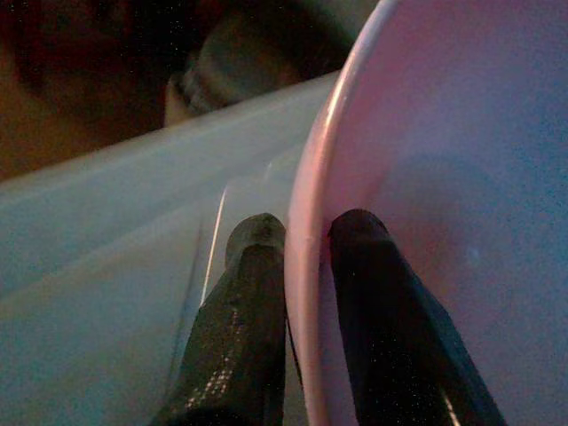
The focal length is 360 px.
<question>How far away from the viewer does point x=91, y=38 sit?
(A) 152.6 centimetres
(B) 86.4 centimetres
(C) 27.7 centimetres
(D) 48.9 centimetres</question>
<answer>B</answer>
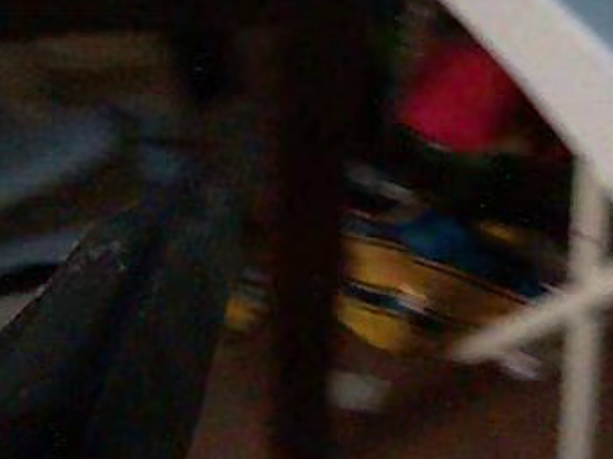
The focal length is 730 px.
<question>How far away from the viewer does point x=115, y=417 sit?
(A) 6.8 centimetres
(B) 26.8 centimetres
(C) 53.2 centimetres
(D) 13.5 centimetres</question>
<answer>A</answer>
